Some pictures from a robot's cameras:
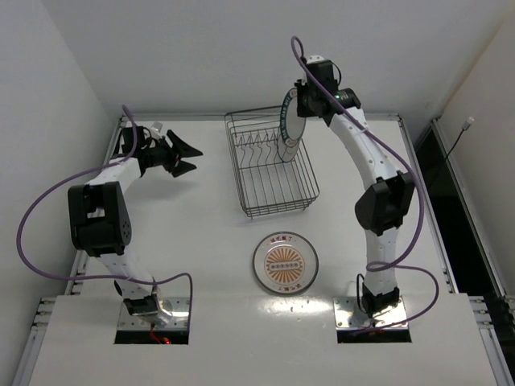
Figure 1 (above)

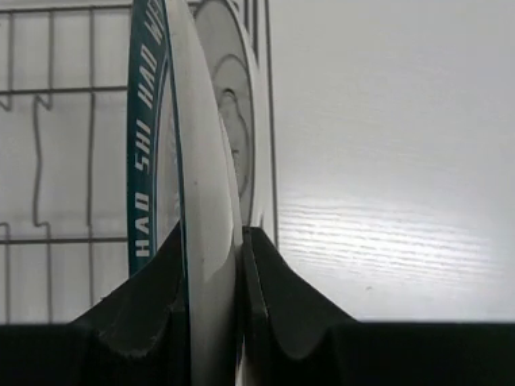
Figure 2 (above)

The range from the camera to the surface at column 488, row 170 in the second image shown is 40.0 cm.
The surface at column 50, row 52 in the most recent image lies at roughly 39.3 cm from the camera.
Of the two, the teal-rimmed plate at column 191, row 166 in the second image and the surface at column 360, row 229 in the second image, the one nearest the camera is the teal-rimmed plate at column 191, row 166 in the second image.
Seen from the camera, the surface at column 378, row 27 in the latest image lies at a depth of 40.2 cm.
